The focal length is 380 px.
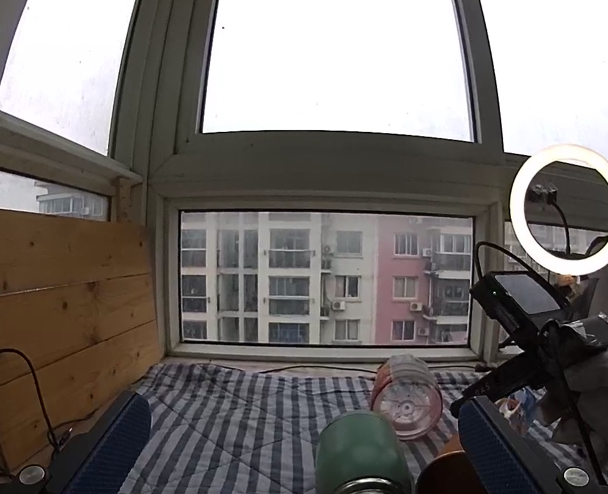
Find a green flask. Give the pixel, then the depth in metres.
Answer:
(361, 472), 0.223 metres

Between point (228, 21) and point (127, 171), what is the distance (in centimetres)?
42.3

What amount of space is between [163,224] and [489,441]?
0.730 m

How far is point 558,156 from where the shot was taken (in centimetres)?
57.0

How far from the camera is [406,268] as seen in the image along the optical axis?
0.764 m

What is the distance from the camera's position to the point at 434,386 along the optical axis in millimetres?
376

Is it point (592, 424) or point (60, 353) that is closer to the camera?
point (592, 424)

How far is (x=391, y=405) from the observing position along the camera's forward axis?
0.383 metres

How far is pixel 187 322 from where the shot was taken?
773mm

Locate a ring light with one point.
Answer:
[570, 208]

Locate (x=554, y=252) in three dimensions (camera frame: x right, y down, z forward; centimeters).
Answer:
(49.3, 0.0, 62.3)

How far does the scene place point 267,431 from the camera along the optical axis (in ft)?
1.301

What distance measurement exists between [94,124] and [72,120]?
0.243 feet

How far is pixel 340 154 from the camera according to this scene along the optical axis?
708mm

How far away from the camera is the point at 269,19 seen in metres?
0.740

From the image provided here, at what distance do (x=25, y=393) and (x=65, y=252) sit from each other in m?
0.190

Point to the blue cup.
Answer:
[523, 410]

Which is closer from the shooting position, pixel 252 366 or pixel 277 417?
pixel 277 417

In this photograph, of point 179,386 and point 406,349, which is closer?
point 179,386

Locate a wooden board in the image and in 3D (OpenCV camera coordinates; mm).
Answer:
(60, 306), at (-306, 68, 395)

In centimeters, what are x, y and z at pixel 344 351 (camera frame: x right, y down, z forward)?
(8.3, 21.1, 74.0)
